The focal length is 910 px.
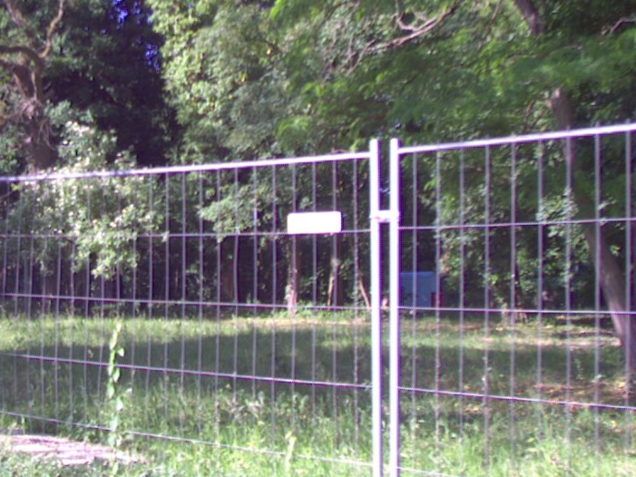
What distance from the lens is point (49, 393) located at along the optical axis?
30.3 feet

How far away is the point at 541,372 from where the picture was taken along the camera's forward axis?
43.5 feet

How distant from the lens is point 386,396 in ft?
29.3

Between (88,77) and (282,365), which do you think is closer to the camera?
(282,365)

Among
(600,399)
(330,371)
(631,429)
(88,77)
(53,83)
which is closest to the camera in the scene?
(631,429)

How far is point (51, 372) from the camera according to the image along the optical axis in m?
10.1

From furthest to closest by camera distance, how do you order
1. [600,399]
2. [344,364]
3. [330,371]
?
[344,364], [330,371], [600,399]

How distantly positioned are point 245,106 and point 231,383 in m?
14.8

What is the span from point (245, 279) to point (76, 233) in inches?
343

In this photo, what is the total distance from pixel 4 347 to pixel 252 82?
15.7m

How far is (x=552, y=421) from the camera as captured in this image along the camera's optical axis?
797cm

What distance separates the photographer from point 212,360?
1258cm

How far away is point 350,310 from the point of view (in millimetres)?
26658

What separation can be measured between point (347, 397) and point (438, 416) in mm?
967

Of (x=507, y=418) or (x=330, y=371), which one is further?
(x=330, y=371)

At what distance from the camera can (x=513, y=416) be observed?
8595 mm

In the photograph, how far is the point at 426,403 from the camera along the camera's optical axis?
8602 millimetres

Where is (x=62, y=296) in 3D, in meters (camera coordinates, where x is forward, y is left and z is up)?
(28.65, 8.28, -1.85)

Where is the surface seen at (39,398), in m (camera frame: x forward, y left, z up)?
(8.76, 2.78, -1.57)

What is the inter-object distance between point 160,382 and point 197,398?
1.77m

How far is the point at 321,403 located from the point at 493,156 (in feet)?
13.8

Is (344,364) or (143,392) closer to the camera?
(143,392)

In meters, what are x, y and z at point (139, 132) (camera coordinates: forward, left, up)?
(32.42, 6.42, 3.77)
